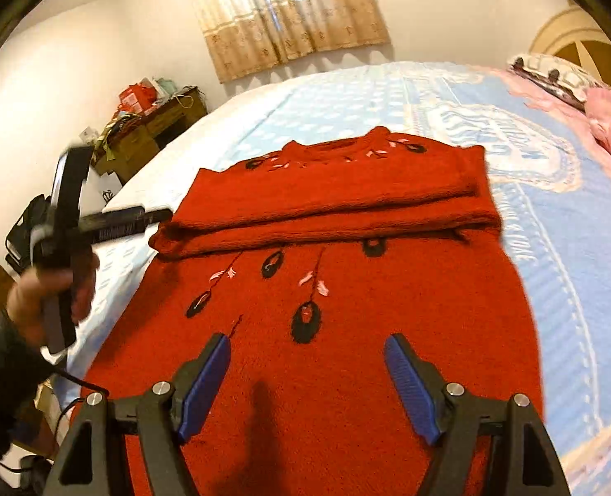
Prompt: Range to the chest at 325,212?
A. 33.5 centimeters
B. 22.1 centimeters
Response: B

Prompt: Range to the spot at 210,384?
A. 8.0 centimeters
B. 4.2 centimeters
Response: A

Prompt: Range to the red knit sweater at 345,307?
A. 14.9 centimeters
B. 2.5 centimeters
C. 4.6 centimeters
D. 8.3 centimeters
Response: A

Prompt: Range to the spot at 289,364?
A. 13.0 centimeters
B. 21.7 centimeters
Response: A

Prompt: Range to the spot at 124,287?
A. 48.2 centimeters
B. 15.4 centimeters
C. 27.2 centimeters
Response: C

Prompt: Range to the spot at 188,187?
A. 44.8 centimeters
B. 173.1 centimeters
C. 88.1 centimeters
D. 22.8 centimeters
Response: A

